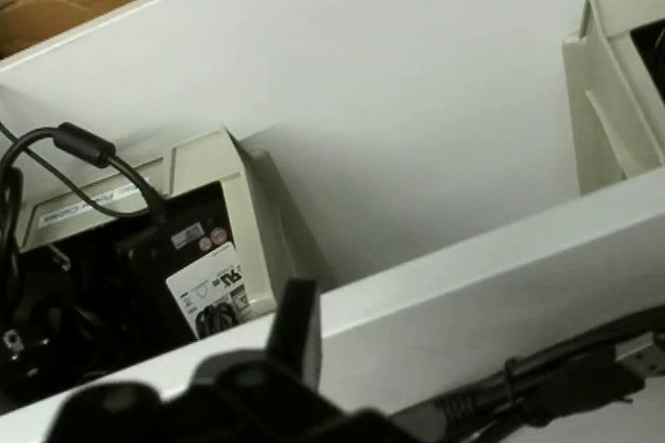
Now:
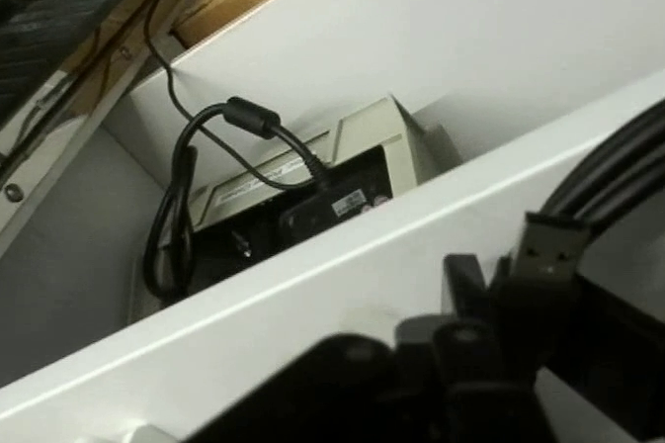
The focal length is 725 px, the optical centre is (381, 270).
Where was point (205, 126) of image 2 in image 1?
[30, 148]
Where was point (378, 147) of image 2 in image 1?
[216, 183]
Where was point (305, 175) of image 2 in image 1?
[140, 204]
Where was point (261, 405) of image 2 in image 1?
on the gripper
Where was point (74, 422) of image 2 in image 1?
out of view
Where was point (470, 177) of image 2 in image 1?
[354, 303]
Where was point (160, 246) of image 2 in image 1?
out of view
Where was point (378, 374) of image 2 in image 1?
on the gripper
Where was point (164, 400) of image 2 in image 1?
out of view
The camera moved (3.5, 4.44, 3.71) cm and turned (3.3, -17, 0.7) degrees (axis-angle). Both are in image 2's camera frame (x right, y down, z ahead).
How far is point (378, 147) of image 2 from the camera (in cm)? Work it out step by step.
Same point in image 1: (216, 183)
Lens distortion: small
Without the rotation = (216, 183) rotated by (-3.3, 17, -0.7) degrees = (434, 228)
Disparity in y = 228 - 147 = 81 px
Pixels from centre = 228 - 270 = -42 px
Depth = (focal length · move down - pixels from centre · move ahead) / disparity = (725 · 4.44 - (-42) · 3.71) / 81 = (3219 - (-155.82)) / 81 = 3374.82 / 81 = 41.7 cm
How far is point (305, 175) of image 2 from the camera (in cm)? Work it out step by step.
Same point in image 1: (140, 204)
Lens distortion: small
Without the rotation = (140, 204) rotated by (-3.3, 17, -0.7) degrees = (363, 250)
Disparity in y = 250 - 175 = 75 px
Pixels from centre = 250 - 270 = -20 px
Depth = (focal length · move down - pixels from centre · move ahead) / disparity = (725 · 4.44 - (-20) · 3.71) / 75 = (3219 - (-74.2)) / 75 = 3293.2 / 75 = 43.9 cm
